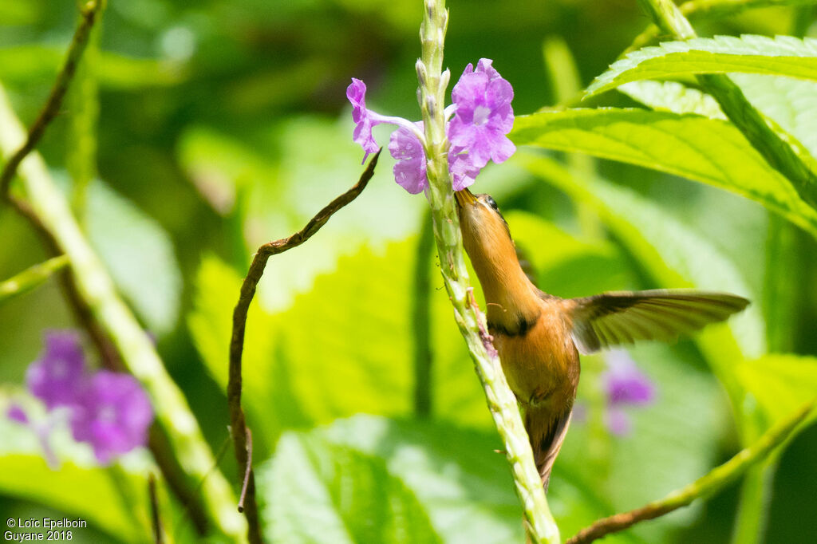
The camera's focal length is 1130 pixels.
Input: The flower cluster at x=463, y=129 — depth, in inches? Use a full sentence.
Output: The flower cluster at x=463, y=129 is at a depth of 8.3 in.
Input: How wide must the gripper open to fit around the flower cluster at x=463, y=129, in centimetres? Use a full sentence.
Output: Side to side, the width of the flower cluster at x=463, y=129 is about 2.8 cm.
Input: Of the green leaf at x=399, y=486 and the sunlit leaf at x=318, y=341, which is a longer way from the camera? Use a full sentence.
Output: Looking at the green leaf at x=399, y=486 and the sunlit leaf at x=318, y=341, the one further back is the sunlit leaf.
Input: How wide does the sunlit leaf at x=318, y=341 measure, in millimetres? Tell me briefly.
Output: The sunlit leaf at x=318, y=341 is roughly 57 mm across.
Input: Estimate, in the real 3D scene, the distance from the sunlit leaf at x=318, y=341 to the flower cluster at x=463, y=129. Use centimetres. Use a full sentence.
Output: Measured in 3D, the distance from the sunlit leaf at x=318, y=341 to the flower cluster at x=463, y=129 is 14.9 cm.
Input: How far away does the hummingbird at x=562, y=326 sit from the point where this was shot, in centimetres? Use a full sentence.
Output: The hummingbird at x=562, y=326 lies at roughly 27.6 cm from the camera.
